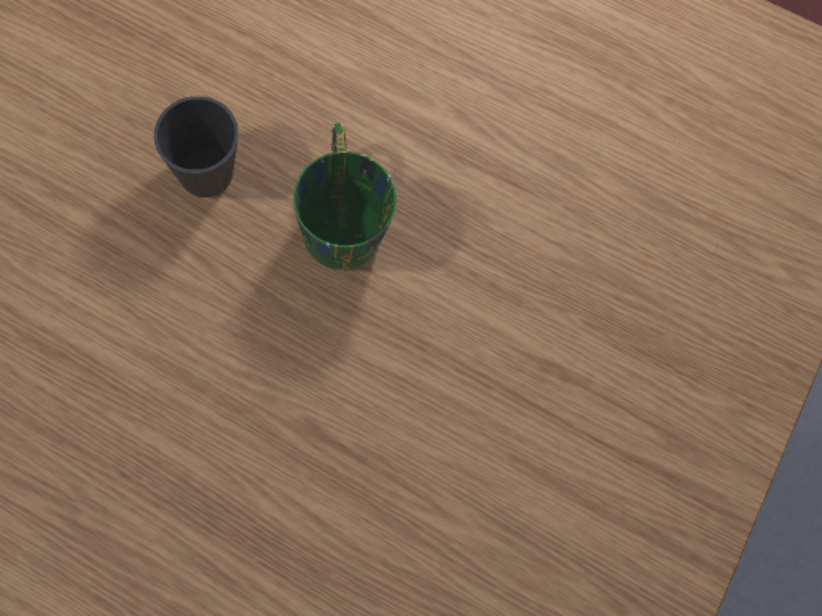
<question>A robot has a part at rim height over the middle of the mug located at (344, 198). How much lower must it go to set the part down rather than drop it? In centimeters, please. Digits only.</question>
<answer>7</answer>
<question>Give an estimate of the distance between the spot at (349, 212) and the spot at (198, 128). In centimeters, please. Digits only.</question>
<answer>15</answer>
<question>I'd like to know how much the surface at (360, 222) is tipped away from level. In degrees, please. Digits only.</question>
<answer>0</answer>
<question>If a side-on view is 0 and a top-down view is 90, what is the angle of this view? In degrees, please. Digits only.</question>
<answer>74</answer>
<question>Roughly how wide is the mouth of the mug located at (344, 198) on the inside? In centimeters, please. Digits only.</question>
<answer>8</answer>
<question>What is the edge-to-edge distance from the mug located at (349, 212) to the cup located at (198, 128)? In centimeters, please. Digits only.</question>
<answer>6</answer>
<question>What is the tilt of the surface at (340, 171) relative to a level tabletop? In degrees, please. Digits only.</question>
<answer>85</answer>
